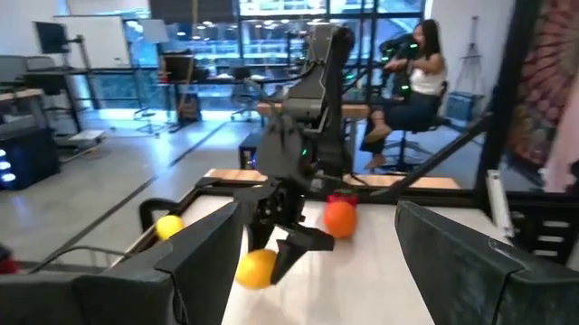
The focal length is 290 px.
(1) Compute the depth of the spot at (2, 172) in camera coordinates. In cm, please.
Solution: 254.2 cm
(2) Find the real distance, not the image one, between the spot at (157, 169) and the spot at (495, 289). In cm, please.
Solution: 330.0 cm
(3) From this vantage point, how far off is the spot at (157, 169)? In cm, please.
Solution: 303.0 cm
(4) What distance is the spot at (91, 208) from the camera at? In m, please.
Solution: 2.289 m
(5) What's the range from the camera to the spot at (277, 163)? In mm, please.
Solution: 359 mm
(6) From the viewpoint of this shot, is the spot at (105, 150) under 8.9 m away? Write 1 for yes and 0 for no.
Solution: 1
